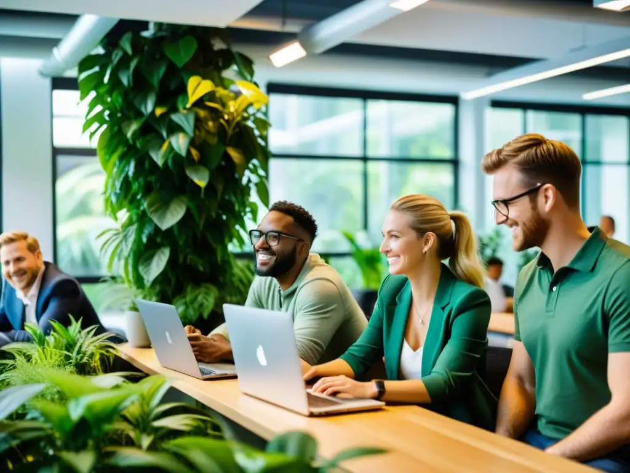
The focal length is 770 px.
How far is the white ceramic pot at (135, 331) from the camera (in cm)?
353.1
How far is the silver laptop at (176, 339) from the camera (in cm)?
274.2
